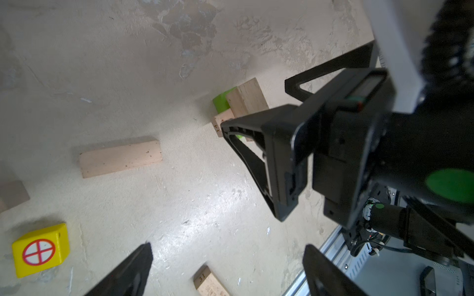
the red-marked yellow cube at pixel column 42, row 248 forward offset from the gripper tips along the tool axis - 0.031 m
alignment offset from the tool axis to the red-marked yellow cube at pixel column 42, row 248 - left 0.161 m; down 0.055 m
